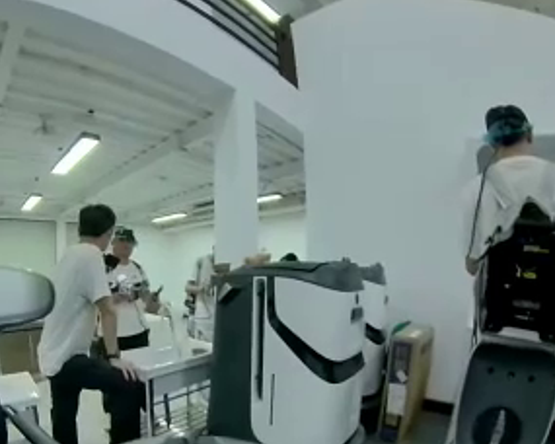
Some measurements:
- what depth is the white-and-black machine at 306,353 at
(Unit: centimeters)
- ~109.5 cm
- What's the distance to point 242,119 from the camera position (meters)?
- ~2.109 m
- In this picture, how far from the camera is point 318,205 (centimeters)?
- ~265.8 cm
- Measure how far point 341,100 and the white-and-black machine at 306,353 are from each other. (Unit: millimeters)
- ~2256 mm
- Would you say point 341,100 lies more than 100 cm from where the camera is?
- yes
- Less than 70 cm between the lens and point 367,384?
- no
